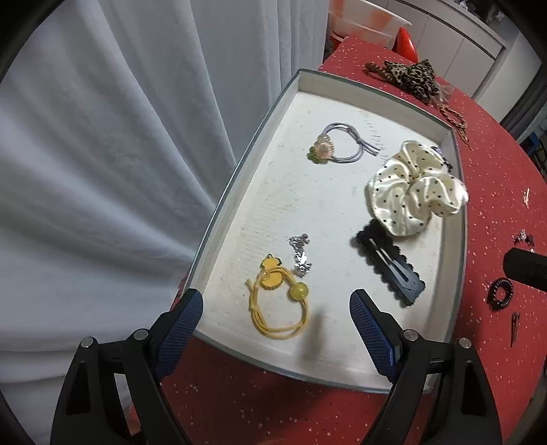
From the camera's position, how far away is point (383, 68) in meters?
0.228

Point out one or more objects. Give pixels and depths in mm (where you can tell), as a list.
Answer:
- yellow hair tie [278, 308]
- black snap clip [389, 265]: 152 mm
- lilac hair tie [341, 144]
- pale grey curtain [103, 171]: 226 mm
- cream dotted scrunchie [415, 188]: 141 mm

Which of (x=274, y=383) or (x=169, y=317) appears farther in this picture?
(x=274, y=383)

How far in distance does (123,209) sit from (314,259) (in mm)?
333

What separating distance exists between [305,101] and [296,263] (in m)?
0.187

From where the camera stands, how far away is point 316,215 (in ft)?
0.566

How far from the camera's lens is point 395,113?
19.5 cm

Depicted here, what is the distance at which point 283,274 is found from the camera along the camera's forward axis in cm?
15.8

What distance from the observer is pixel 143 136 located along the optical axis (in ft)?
0.788

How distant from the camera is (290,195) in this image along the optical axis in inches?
7.03

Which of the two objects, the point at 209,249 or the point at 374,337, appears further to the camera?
the point at 209,249

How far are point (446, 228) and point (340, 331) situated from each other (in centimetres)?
14.7

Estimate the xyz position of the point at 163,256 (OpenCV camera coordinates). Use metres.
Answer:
(-0.266, 0.057, 0.450)

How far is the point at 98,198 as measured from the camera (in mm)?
229

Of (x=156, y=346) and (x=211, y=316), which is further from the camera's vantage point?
(x=211, y=316)

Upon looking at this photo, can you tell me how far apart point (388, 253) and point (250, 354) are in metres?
0.134

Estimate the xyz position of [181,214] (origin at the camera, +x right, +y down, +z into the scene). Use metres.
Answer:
(-0.219, -0.043, 0.456)

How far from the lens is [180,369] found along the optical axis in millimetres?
142
